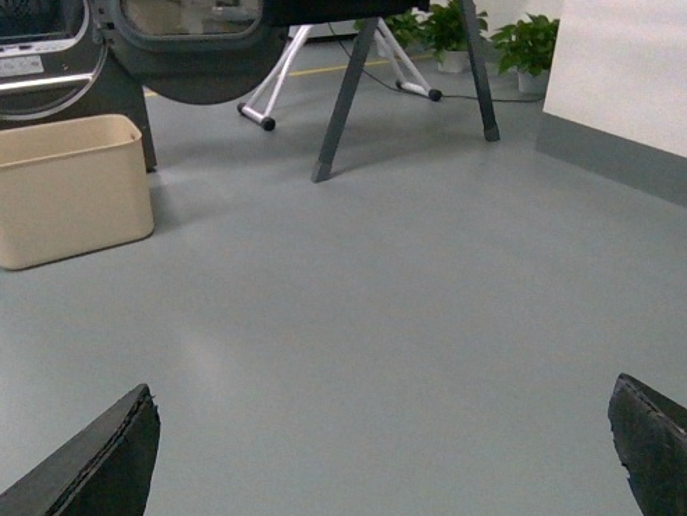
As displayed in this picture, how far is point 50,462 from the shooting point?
0.245 feet

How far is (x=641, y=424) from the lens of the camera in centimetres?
9.1

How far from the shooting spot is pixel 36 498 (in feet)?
0.226

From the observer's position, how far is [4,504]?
69 millimetres
